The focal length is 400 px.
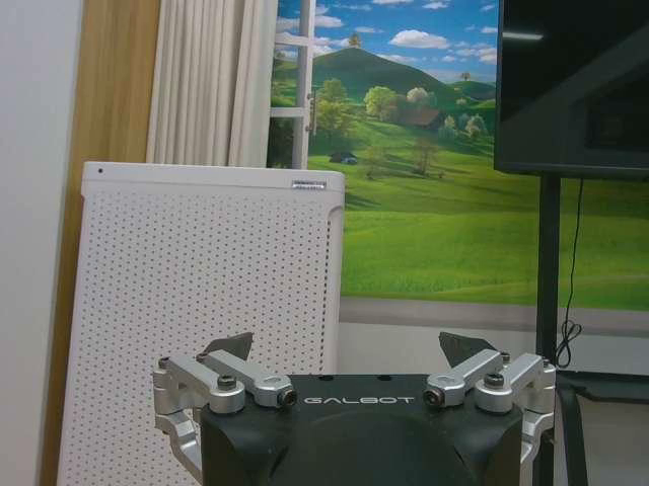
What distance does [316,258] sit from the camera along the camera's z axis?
2.622 ft

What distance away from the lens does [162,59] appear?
121.9cm

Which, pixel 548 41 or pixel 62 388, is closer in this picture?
pixel 62 388

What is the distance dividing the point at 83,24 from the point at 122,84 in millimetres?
177

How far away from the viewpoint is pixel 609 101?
1034 mm

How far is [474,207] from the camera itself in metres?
1.29

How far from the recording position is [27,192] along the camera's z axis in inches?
34.07

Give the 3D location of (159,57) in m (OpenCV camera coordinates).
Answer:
(-0.508, -0.590, 1.219)

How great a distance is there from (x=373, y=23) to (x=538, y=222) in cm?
84.8

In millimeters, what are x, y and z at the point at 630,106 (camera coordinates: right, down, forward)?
(795, -372, 1032)

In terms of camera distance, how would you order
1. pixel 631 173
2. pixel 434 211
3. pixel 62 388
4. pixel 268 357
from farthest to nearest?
pixel 434 211, pixel 631 173, pixel 62 388, pixel 268 357

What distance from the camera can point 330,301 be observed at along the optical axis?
2.634 feet

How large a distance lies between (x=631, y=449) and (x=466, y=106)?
1.19 metres

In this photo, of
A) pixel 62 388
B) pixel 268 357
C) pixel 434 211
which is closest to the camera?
pixel 268 357

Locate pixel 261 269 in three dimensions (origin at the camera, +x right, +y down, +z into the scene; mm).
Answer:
(-128, 42, 802)

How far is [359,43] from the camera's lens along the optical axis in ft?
4.41

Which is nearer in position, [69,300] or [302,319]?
[302,319]

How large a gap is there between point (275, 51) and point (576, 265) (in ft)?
4.00

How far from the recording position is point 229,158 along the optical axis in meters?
1.20

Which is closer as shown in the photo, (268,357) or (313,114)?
(268,357)

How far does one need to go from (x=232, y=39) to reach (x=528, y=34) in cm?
84.7

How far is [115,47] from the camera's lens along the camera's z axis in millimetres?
1020

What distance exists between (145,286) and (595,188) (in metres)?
1.34
